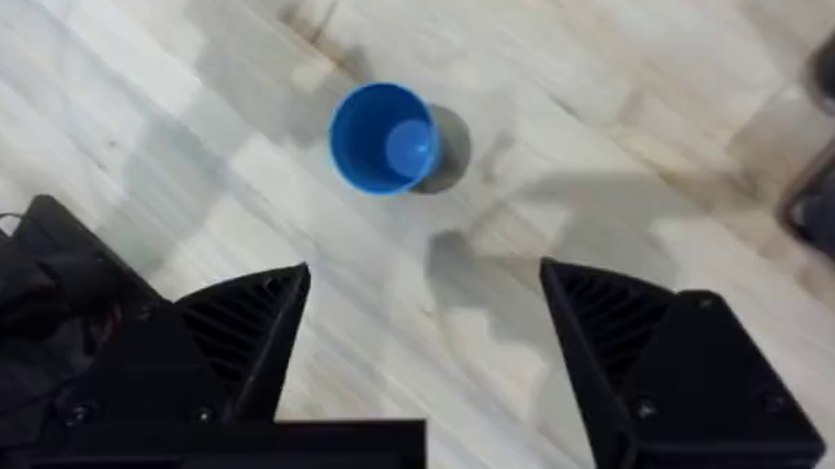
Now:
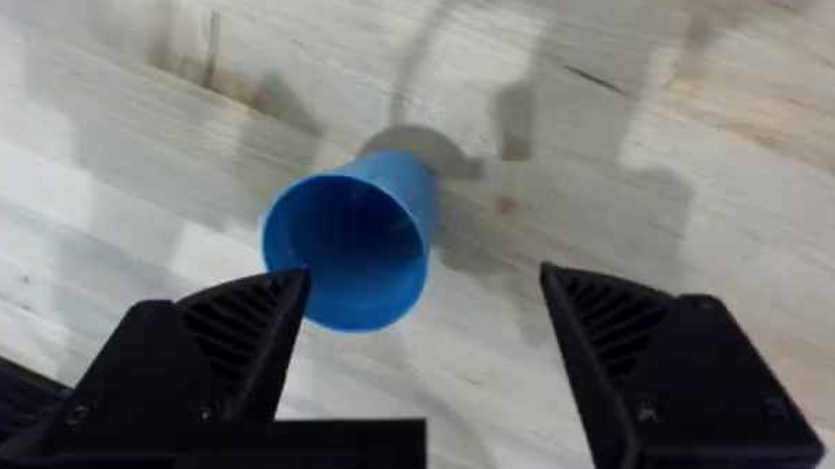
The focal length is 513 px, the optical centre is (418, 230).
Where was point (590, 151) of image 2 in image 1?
[552, 155]
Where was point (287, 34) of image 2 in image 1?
[378, 25]
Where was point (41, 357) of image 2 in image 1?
[91, 211]
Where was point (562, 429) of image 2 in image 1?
[480, 368]
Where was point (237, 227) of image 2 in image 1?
[292, 145]
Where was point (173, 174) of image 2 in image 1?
[262, 95]
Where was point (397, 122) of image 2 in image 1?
[433, 102]
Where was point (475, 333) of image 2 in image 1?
[437, 271]
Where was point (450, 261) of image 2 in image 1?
[436, 209]
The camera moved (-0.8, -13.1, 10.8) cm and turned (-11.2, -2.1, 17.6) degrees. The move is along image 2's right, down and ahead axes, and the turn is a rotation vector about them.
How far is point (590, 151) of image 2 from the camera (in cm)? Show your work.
Same point in image 1: (552, 155)
Lens distortion: small
Corrected for the turn = (552, 155) rotated by (11.2, 2.1, -17.6) degrees = (533, 5)
Shift in y = 5 - 151 = -146 px
Pixels from centre = 5 - 230 = -225 px
Depth = (focal length * move down - pixels from centre * move ahead) / shift = (513 * (-13.1) - (-225) * 10.8) / (-146) = (-6720.3 - (-2430)) / (-146) = -4290.3 / (-146) = 29.4 cm
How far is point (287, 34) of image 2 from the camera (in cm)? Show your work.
Same point in image 1: (378, 25)
Lens distortion: small
Corrected for the turn = (378, 25) rotated by (11.2, 2.1, -17.6) degrees = (311, -78)
Shift in y = -78 - 34 = -112 px
Pixels from centre = -78 - 230 = -308 px
Depth = (focal length * move down - pixels from centre * move ahead) / shift = (513 * (-13.1) - (-308) * 10.8) / (-112) = (-6720.3 - (-3326.4)) / (-112) = -3393.9 / (-112) = 30.3 cm
